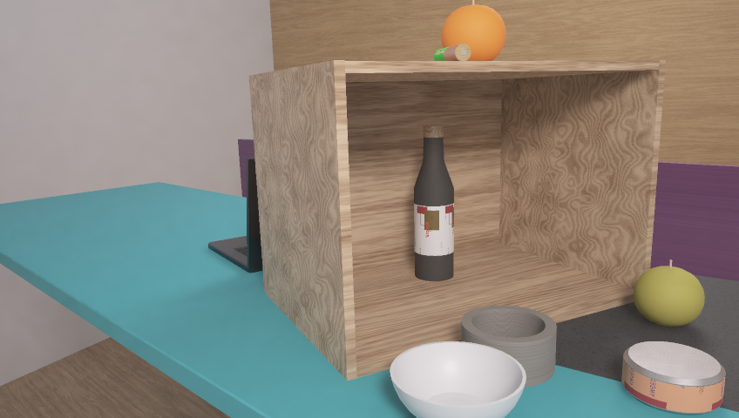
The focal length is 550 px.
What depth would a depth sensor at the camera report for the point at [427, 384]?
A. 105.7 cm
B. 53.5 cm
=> B
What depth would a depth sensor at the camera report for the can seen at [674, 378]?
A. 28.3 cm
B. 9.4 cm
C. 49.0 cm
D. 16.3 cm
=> C
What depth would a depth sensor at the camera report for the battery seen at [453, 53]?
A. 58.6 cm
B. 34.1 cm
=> A
